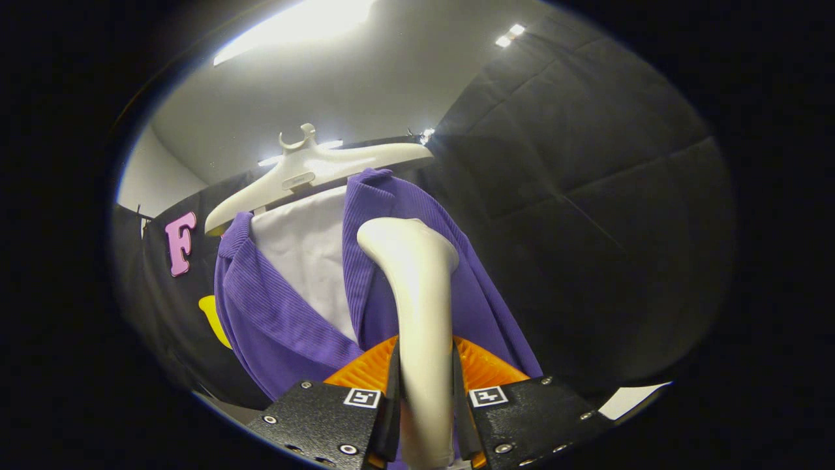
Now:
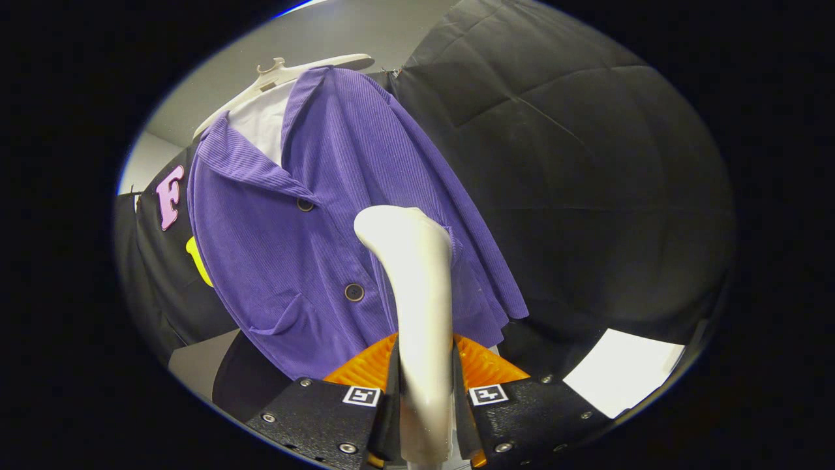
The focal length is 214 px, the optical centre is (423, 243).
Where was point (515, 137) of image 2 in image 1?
[555, 239]
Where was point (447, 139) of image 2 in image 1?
[480, 228]
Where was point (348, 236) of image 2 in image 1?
hidden
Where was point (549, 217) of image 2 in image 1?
[578, 315]
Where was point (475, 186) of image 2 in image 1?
[506, 280]
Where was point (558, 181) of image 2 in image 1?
[591, 284]
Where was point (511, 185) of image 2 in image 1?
[545, 285]
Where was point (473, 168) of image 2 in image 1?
[506, 262]
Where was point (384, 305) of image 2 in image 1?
hidden
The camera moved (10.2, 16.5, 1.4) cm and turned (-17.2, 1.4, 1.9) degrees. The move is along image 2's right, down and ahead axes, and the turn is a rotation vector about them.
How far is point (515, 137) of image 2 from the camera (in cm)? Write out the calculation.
Match in image 1: (555, 239)
Lens distortion: too large to triangulate
Depth by eye ≈ 50.9 cm
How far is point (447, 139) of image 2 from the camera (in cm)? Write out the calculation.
Match in image 1: (480, 228)
Lens distortion: too large to triangulate
Depth by eye ≈ 77.2 cm
